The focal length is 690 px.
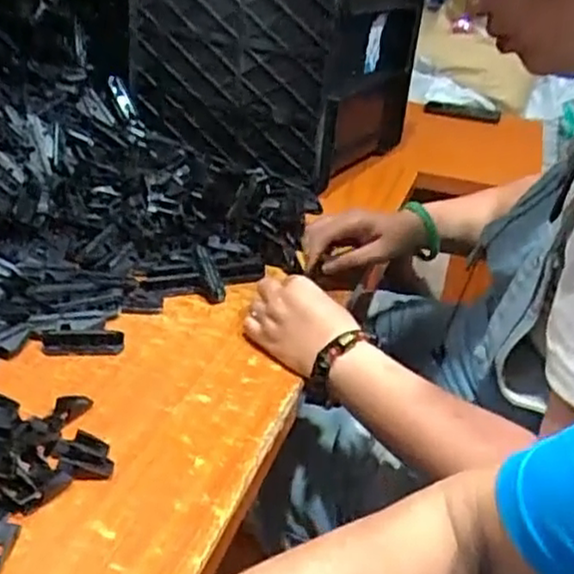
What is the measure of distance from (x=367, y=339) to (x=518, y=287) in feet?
0.441

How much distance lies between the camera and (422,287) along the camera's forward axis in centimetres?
113.5

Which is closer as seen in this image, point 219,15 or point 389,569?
point 389,569

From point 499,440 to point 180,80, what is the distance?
0.784m

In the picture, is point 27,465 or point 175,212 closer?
point 27,465

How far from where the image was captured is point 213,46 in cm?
104.0

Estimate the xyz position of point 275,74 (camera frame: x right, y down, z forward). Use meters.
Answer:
(-0.016, -0.307, 0.992)

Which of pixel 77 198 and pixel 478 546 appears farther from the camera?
pixel 77 198

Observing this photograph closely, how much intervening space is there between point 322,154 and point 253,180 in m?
0.128

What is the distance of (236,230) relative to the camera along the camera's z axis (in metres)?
0.864

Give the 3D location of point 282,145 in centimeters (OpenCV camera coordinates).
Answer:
(-0.7, -21.6, 104.5)

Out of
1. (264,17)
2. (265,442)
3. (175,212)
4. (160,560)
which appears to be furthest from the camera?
(264,17)

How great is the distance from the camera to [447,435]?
544 millimetres

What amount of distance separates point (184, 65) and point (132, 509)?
0.784m

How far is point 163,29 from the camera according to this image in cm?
105.1

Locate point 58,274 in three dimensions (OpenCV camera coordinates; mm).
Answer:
(-235, -13, 703)

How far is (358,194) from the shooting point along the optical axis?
3.924 ft

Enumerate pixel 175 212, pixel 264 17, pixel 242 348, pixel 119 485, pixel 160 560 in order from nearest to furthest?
pixel 160 560, pixel 119 485, pixel 242 348, pixel 175 212, pixel 264 17

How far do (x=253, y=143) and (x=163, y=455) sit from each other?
24.76 inches

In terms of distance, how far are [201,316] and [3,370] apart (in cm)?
20.1

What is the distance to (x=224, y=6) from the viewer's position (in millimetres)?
1012

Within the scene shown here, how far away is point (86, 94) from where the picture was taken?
1.006 metres

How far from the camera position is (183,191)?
874 millimetres
